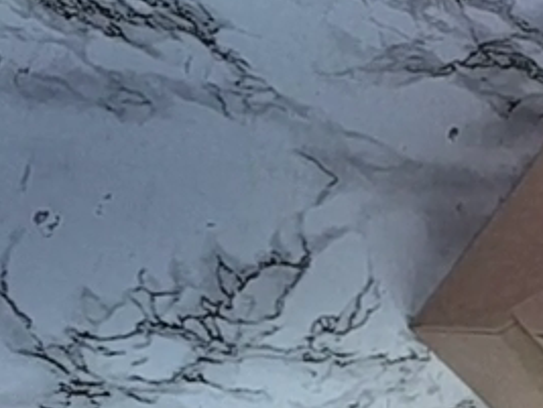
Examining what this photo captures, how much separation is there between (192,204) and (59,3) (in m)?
0.076

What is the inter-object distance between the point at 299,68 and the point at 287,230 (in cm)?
5.5

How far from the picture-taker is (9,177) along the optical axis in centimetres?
19.4

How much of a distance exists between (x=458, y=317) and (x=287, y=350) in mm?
55

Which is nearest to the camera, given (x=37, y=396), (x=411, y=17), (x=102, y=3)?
(x=37, y=396)

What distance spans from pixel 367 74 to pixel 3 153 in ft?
0.406

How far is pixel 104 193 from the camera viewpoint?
20.2cm

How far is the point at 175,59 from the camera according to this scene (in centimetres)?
21.4

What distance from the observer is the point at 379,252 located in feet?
0.747

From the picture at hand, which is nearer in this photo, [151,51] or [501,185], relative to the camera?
[151,51]

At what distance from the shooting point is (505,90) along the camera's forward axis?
0.835 feet

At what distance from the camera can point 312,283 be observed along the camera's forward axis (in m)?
0.219

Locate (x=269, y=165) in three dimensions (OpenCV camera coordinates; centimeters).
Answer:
(-0.1, -1.2, 22.0)

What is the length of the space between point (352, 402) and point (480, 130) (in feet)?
0.364

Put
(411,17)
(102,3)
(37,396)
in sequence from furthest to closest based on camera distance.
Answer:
(411,17)
(102,3)
(37,396)

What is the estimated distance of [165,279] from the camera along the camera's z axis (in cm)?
20.5

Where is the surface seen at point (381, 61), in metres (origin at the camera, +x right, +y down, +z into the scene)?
(0.038, -0.051, 0.238)

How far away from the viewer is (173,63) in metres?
0.214

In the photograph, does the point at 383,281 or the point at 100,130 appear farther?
the point at 383,281

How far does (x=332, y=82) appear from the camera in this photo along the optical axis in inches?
9.08

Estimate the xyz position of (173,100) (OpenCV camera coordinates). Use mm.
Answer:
(-31, -32, 212)

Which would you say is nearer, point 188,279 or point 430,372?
point 188,279
